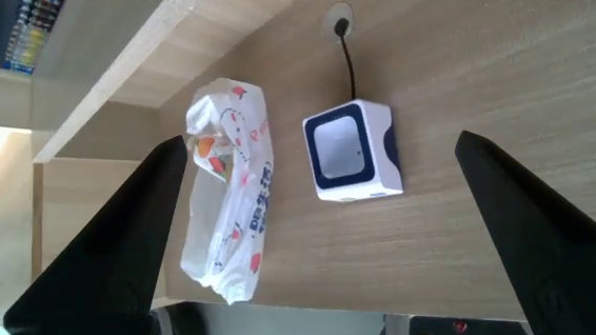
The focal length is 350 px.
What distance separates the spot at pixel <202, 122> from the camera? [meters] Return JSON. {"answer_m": 0.546}
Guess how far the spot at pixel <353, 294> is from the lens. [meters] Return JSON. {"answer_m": 0.440}
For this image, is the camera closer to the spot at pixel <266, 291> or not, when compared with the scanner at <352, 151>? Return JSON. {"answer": false}
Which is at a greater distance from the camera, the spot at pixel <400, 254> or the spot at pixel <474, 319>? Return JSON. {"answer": "spot at pixel <400, 254>"}
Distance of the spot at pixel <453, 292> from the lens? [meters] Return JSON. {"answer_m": 0.361}
